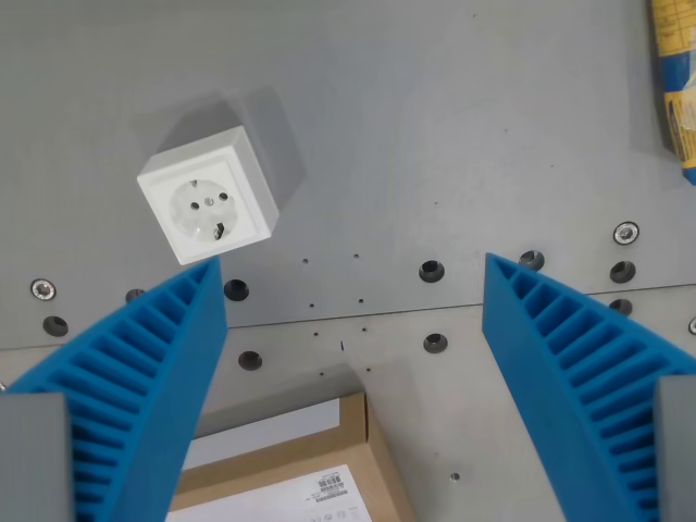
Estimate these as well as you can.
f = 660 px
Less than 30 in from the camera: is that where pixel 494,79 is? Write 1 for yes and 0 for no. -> 1
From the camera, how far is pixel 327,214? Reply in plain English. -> Pixel 327,214 is at a depth of 17.5 in.
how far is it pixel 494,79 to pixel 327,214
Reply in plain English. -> The distance separating pixel 494,79 and pixel 327,214 is roughly 5.4 in.
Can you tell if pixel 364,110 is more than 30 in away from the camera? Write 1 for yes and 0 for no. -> 0
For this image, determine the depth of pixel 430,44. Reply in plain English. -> From the lens, pixel 430,44 is about 15.6 in away.
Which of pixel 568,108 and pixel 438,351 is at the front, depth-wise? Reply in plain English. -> Comparing how far pixel 568,108 and pixel 438,351 are from the camera, the nearer is pixel 568,108.
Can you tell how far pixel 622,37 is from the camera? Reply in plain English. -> Pixel 622,37 has a depth from the camera of 15.6 in.
